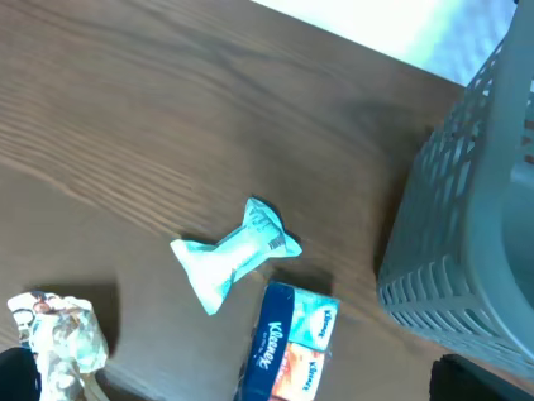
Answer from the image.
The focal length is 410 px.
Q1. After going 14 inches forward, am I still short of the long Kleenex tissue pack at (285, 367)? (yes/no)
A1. no

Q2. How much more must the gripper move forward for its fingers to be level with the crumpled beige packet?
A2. 8.8 inches

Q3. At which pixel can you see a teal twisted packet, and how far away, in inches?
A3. (234, 253), 16.9 inches

